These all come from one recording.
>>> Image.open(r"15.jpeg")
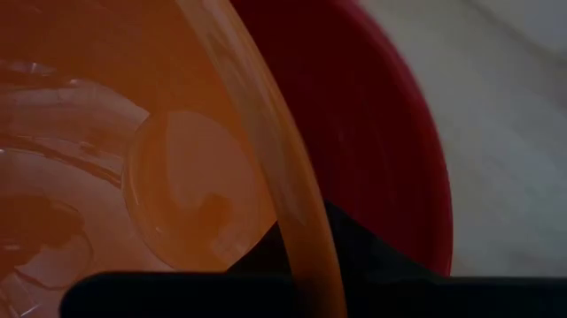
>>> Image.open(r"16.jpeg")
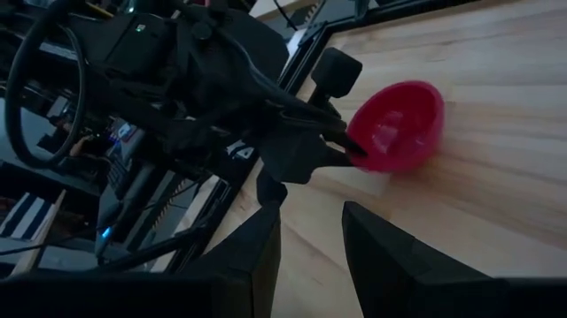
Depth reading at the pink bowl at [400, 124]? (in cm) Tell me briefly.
Close to 33 centimeters.

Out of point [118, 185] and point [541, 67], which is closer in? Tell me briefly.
Point [541, 67] is closer to the camera.

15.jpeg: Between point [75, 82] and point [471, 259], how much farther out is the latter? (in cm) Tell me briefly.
Roughly 4 centimeters farther from the camera.

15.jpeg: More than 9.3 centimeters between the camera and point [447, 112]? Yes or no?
Yes.

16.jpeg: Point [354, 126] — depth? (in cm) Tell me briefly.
Roughly 36 centimeters.

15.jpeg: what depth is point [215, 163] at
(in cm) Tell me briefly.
15 centimeters.

